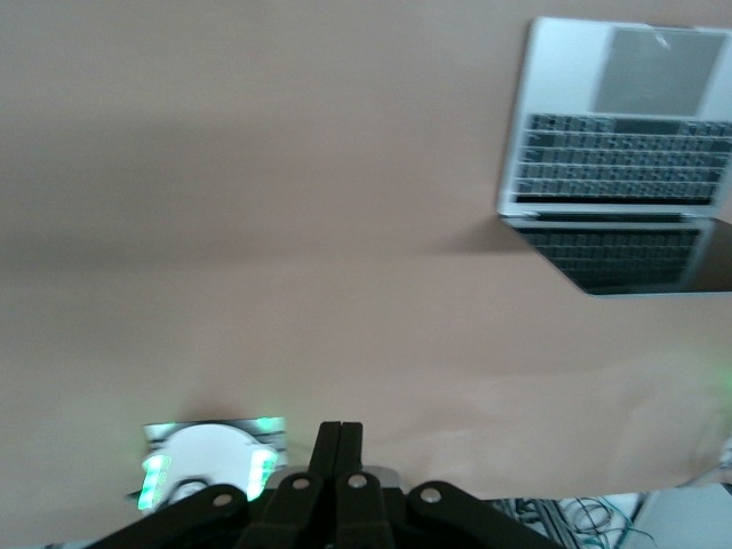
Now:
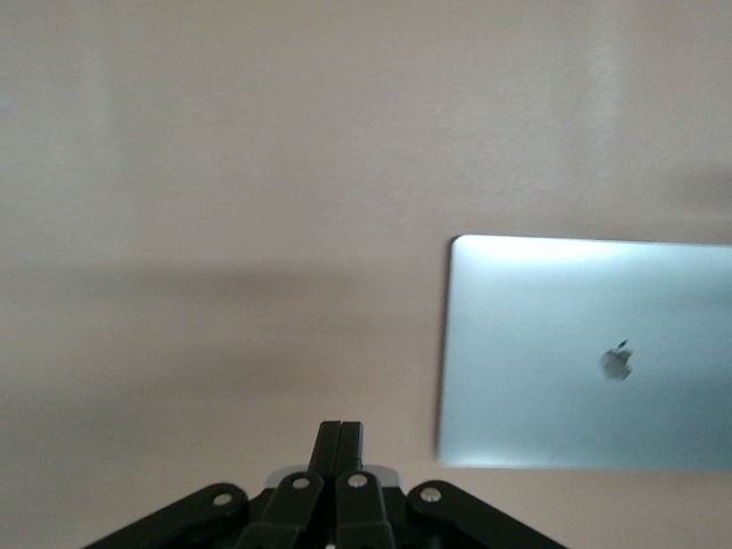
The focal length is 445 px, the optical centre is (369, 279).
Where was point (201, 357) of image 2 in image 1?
[320, 130]
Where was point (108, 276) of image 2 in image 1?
[239, 54]
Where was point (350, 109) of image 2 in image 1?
out of view
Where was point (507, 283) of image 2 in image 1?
[572, 63]
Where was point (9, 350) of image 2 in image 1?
[156, 125]
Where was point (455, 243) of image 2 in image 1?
[534, 24]
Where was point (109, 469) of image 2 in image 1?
[244, 226]
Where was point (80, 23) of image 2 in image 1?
out of view
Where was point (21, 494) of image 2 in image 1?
[176, 248]
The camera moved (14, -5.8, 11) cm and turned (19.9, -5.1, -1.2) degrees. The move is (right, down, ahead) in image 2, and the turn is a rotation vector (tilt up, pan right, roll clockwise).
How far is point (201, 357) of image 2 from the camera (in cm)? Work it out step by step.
In image 1: (320, 130)
Lens distortion: small
With the camera's turn undone = (320, 130) rotated by (-19.9, 5.1, 1.2) degrees = (363, 290)
Shift in x = 363 - 201 = 162 px
Pixels from centre = 363 - 369 = -6 px
Depth = (focal length * move right - pixels from centre * move ahead) / shift = (445 * 14 - (-6) * 11) / 162 = (6230 - (-66)) / 162 = 6296 / 162 = 38.9 cm
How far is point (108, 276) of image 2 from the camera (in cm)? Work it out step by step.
In image 1: (239, 54)
Lens distortion: small
With the camera's turn undone = (239, 54) rotated by (-19.9, 5.1, 1.2) degrees = (295, 226)
Shift in x = 295 - 108 = 187 px
Pixels from centre = 295 - 369 = -74 px
Depth = (focal length * move right - pixels from centre * move ahead) / shift = (445 * 14 - (-74) * 11) / 187 = (6230 - (-814)) / 187 = 7044 / 187 = 37.7 cm
